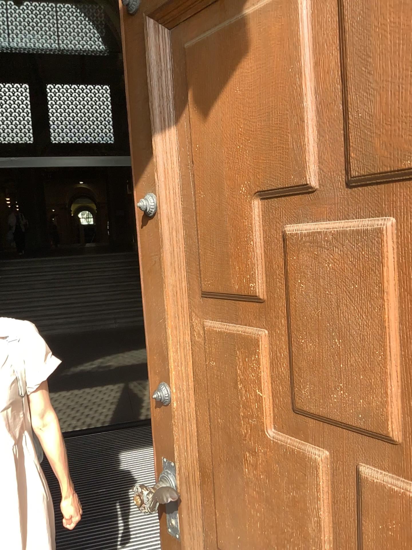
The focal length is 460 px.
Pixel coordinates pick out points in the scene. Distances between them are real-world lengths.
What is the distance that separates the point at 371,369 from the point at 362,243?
0.71 ft

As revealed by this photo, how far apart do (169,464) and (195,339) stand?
38 cm

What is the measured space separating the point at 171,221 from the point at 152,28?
48 centimetres

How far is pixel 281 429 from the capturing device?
961mm

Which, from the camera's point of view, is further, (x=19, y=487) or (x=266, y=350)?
(x=19, y=487)

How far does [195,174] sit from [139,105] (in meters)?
0.29

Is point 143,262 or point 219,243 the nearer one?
point 219,243

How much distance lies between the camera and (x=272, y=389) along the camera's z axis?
972 mm

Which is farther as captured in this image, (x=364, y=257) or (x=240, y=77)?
(x=240, y=77)

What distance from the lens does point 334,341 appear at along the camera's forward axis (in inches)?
32.7

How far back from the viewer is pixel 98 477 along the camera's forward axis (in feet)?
10.4

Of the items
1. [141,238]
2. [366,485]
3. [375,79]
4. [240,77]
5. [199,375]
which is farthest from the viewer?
[141,238]

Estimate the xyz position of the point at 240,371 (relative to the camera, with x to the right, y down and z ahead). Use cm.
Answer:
(8, 23, 103)

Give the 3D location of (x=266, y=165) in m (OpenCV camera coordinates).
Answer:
(0.12, -0.21, 0.91)

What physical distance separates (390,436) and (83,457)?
3167 millimetres

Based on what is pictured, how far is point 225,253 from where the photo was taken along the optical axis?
3.37 ft

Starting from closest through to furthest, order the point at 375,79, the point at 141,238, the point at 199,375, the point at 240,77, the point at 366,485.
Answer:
the point at 375,79 → the point at 366,485 → the point at 240,77 → the point at 199,375 → the point at 141,238

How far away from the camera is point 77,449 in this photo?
142 inches

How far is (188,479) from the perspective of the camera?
1231 millimetres

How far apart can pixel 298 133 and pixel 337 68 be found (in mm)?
123

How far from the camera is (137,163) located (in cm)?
126

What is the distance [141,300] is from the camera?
50.5 inches

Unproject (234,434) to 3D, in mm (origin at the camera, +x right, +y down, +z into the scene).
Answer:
(67, 383, 1066)
